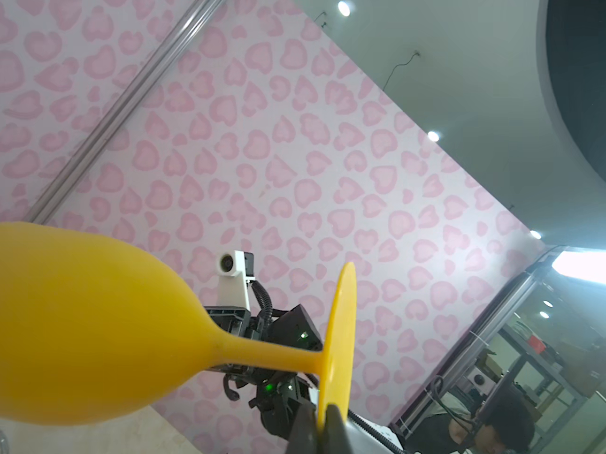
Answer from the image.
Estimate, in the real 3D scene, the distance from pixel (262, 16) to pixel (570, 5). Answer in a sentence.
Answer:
The direct distance between pixel (262, 16) and pixel (570, 5) works out to 1.90 meters.
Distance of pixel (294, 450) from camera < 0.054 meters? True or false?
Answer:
false
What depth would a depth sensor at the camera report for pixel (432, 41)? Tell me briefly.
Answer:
Along the camera's viewing axis, pixel (432, 41) is 2.19 meters out.
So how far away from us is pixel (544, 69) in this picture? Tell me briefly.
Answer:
Along the camera's viewing axis, pixel (544, 69) is 1.77 meters out.
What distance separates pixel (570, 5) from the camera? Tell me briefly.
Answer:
Judging by eye, pixel (570, 5) is 1.71 meters from the camera.
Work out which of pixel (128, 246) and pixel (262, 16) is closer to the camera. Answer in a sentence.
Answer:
Comparing pixel (128, 246) with pixel (262, 16), the nearer to the camera is pixel (128, 246).
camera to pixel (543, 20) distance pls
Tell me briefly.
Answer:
From the lens, pixel (543, 20) is about 1.59 meters away.
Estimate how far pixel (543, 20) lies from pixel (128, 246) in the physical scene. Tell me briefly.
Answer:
Pixel (128, 246) and pixel (543, 20) are 2.19 meters apart.
